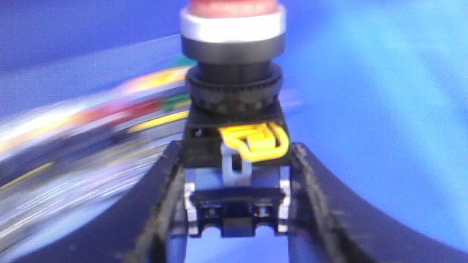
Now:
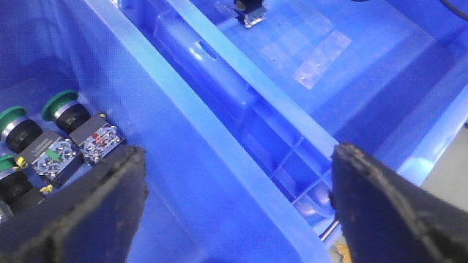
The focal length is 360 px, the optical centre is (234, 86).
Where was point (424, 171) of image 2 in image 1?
out of view
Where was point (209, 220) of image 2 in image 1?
hidden
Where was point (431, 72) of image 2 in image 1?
out of view
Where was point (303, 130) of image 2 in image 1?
out of view
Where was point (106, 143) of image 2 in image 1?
hidden
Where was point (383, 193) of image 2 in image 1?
on the gripper
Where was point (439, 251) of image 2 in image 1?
on the gripper
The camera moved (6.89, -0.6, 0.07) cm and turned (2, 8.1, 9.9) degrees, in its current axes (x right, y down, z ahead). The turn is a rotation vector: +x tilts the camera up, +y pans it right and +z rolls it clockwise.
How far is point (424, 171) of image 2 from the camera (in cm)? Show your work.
In image 1: out of view, so can't triangulate
Depth by eye: about 23.1 cm
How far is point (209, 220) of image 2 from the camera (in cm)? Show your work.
In image 1: hidden, so can't triangulate
Depth by eye: about 28.0 cm
